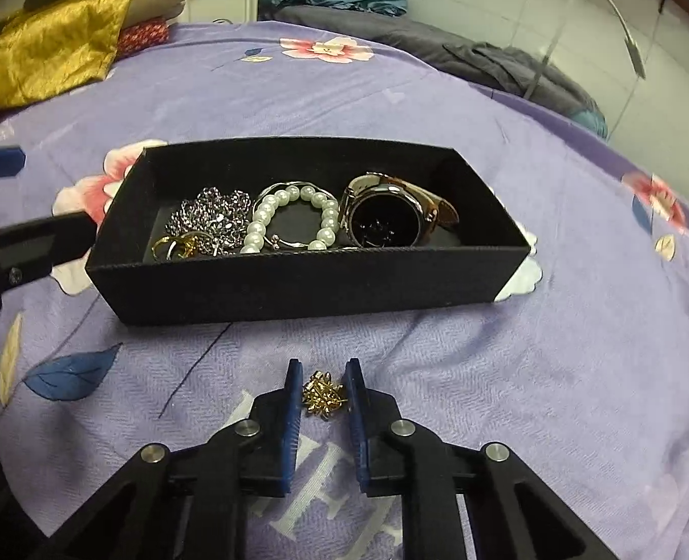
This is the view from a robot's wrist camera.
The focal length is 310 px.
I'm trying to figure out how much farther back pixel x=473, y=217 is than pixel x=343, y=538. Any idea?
89 mm.
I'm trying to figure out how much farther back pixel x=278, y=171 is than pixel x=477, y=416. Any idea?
61 mm.
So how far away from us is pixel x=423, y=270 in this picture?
126 mm.
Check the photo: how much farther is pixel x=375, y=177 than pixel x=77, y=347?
79 mm.
